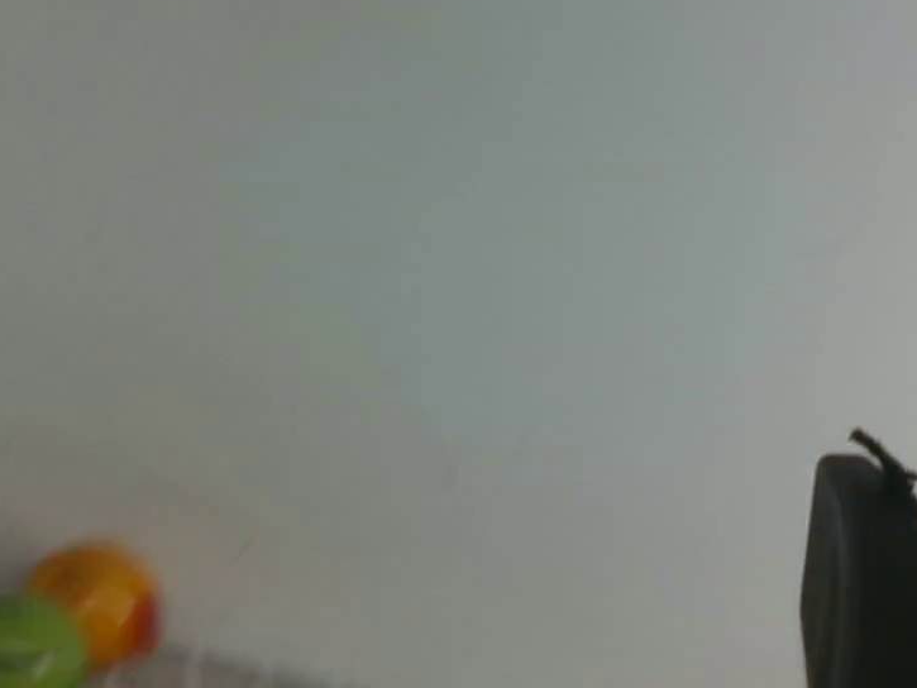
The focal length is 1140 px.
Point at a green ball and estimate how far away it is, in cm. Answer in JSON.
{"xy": [5, 644], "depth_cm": 48.7}
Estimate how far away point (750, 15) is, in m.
0.49
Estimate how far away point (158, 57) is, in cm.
47.4
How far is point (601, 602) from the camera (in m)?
0.58
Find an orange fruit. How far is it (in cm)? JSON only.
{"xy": [94, 600], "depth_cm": 52.2}
